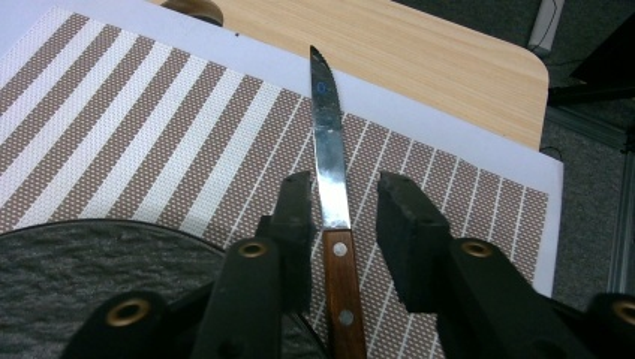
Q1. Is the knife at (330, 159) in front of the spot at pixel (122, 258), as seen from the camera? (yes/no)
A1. No.

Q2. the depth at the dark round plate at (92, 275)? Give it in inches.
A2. Somewhere near 4.9 inches.

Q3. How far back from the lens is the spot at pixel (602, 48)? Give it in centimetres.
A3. 83.8 centimetres or so.

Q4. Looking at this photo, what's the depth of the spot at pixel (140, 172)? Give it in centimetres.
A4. Depth: 16.1 centimetres.

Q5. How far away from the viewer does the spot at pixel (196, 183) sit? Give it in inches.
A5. Roughly 6.3 inches.

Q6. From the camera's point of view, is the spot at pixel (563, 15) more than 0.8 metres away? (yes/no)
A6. Yes.

